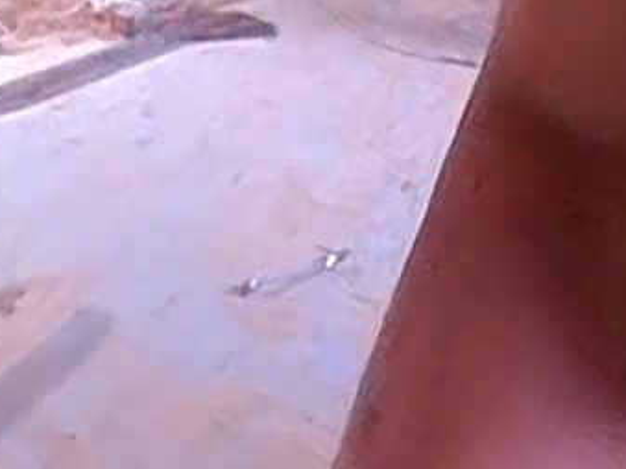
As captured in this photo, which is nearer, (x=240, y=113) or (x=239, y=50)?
(x=240, y=113)

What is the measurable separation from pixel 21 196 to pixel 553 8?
197.6cm

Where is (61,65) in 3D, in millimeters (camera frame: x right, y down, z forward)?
(-583, -392, 2739)

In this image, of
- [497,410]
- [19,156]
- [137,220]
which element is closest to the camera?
[497,410]

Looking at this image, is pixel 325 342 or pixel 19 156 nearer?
pixel 325 342

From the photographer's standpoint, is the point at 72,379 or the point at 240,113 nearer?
the point at 72,379

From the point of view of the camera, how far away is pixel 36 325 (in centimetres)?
181.8

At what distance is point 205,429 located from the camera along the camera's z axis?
63.64 inches

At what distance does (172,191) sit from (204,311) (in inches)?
17.70

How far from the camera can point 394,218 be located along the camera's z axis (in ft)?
6.57

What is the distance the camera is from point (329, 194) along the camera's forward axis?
7.410 feet

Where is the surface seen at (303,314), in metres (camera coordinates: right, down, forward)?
(-0.014, 0.123, 1.817)

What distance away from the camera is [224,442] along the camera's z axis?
1.59 metres

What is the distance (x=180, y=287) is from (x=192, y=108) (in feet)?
2.41

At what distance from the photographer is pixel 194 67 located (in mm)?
2723

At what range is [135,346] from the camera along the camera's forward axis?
1.79 meters

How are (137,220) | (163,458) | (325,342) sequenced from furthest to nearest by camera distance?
(137,220) → (325,342) → (163,458)

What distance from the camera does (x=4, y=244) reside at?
6.656ft

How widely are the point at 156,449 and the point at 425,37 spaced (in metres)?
1.51

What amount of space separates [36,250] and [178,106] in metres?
0.65

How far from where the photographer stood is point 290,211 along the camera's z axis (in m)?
2.23

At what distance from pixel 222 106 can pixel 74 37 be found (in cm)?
50.7

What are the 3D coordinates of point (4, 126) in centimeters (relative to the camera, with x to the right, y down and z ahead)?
(-65.5, -22.9, 250.2)
